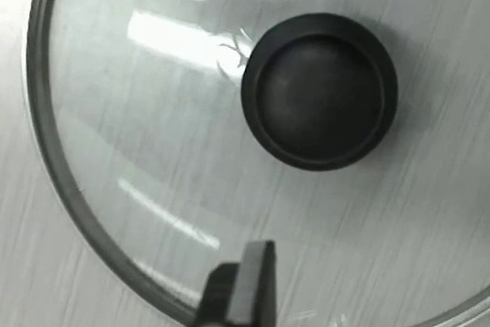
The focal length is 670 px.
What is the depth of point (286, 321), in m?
0.32
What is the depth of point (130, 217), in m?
0.31
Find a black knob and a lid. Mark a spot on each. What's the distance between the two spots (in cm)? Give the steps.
Black knob: pixel (318, 89), depth ≈ 24.3 cm
Lid: pixel (327, 45), depth ≈ 24.2 cm
Offset across the image ≈ 1.6 cm
Depth offset = 24.3 − 24.2 = 0.1 cm
Straight-line distance = √(offset across the image² + depth offset²) = √(1.6² + 0.1²) = 1.6 cm
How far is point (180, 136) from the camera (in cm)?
29.8
